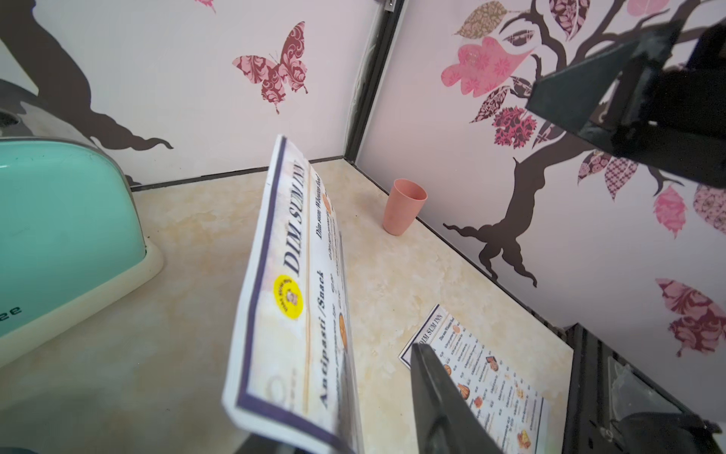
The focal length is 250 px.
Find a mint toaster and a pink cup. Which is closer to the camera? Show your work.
Mint toaster: at (76, 254), depth: about 24.6 cm
Pink cup: at (407, 204), depth: about 51.8 cm
Depths: 24.6 < 51.8
Closer to the camera: mint toaster
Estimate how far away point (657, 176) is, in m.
0.430
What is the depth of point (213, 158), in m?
0.556
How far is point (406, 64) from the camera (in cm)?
66.9
